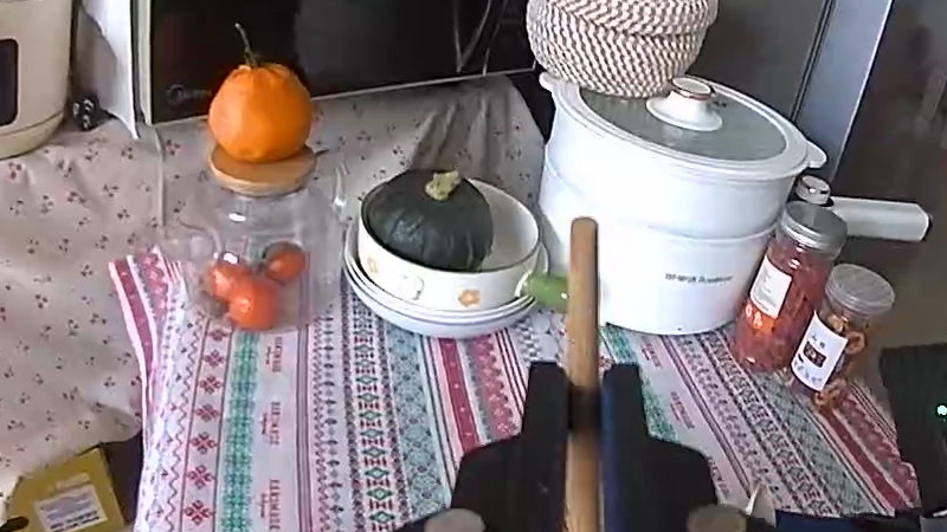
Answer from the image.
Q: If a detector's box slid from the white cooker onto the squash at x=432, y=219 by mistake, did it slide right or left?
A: Left.
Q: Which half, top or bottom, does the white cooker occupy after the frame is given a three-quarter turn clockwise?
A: Top.
